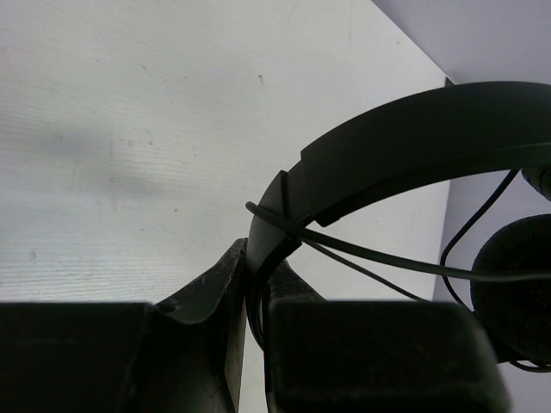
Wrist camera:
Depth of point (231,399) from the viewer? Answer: Approx. 8.2 cm.
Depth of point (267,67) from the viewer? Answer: Approx. 36.0 cm.
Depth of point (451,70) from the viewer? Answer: Approx. 66.1 cm.
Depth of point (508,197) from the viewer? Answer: Approx. 74.0 cm.
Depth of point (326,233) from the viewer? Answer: Approx. 47.0 cm.
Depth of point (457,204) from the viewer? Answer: Approx. 80.9 cm.
